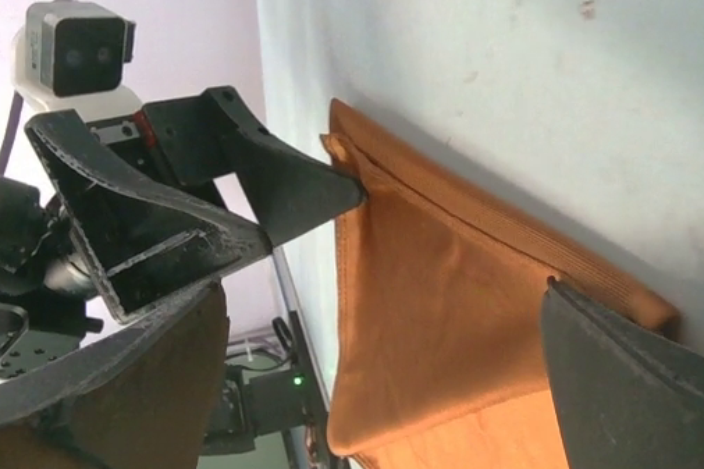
Sideways move to line up with the cloth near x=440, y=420, please.
=> 2.0 centimetres right
